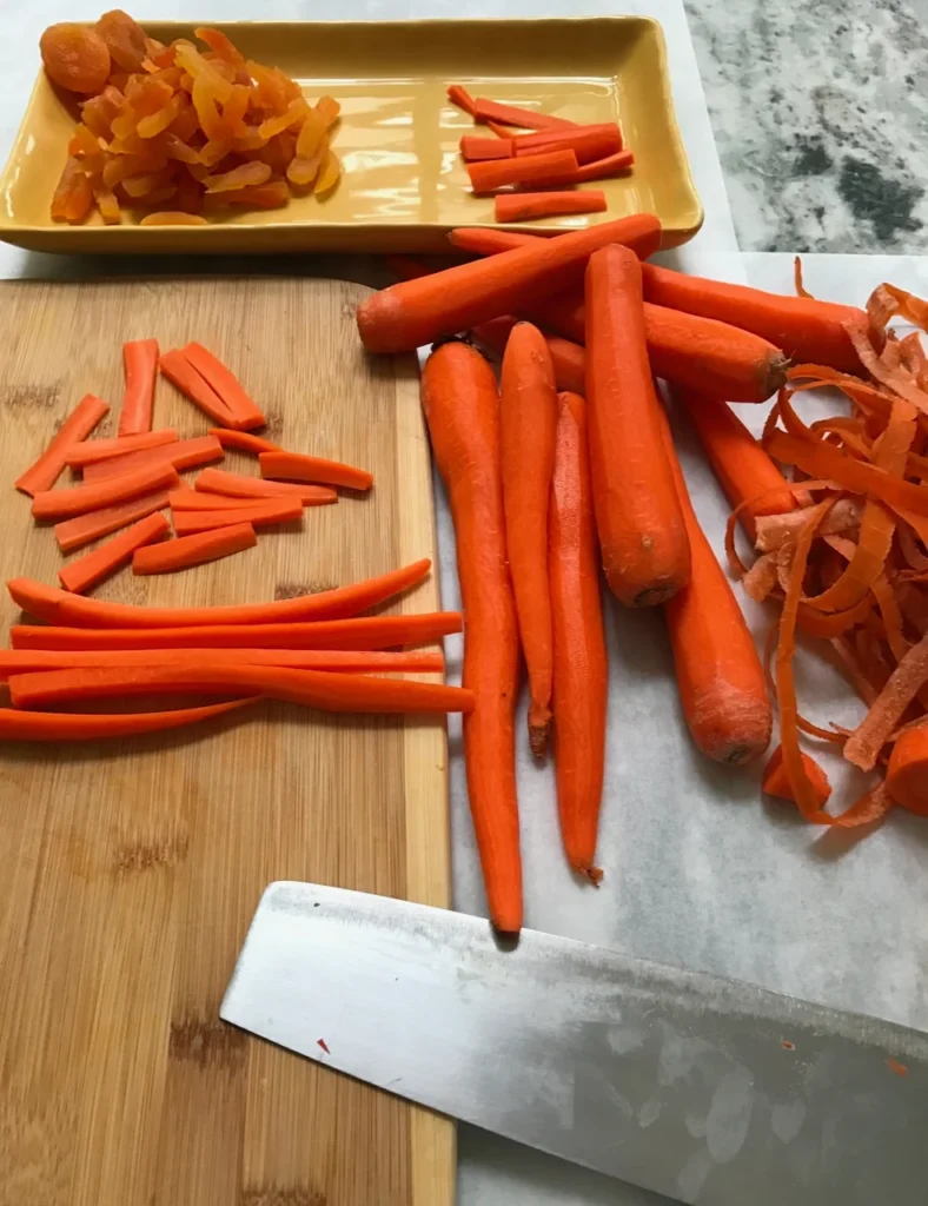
**Question:** Checking: how far is the carrot sliver at [111, 555] from my camera right now? Roughly is fine.
**Answer:** approximately 42cm

**Question:** does the camera sit more than 60cm from the carrot at [484, 607]
Write 1 for yes and 0 for no.
**Answer:** 0

**Question:** Range to the surface at [316, 355]? Roughly is fine.
**Answer:** approximately 47cm

**Question:** the surface at [108, 1004] further from lens than the surface at [276, 481]
Write 1 for yes and 0 for no.
**Answer:** 0

**Question:** Depth reading at the surface at [173, 734]? Roughly is fine.
**Answer:** approximately 39cm

**Question:** Please determine how far apart the carrot at [484, 607] and the carrot sliver at [111, 555] are. Roughly is fine.
**Answer:** approximately 13cm

